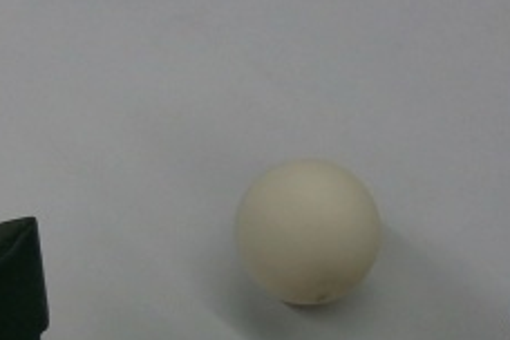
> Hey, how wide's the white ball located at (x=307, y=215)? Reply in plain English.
0.04 m, roughly.
